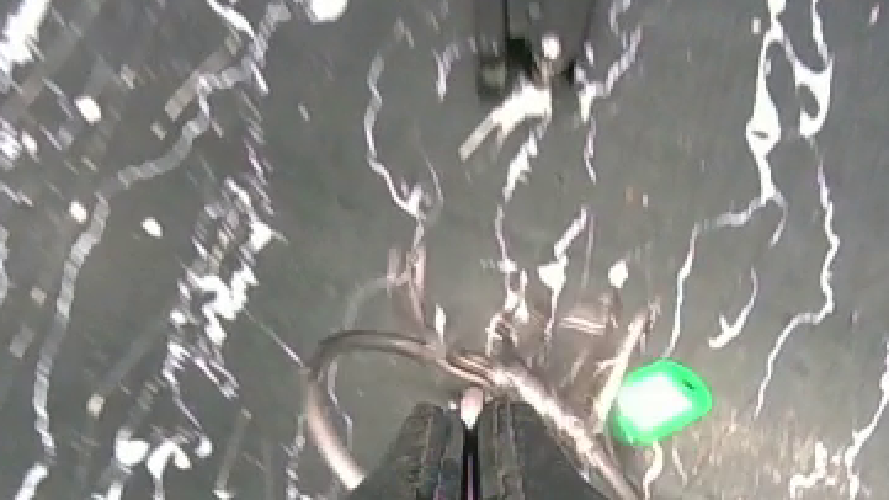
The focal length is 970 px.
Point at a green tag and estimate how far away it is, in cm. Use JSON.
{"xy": [661, 397], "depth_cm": 29.9}
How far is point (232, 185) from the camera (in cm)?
32.4
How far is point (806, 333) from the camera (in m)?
0.31
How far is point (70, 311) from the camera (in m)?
0.32
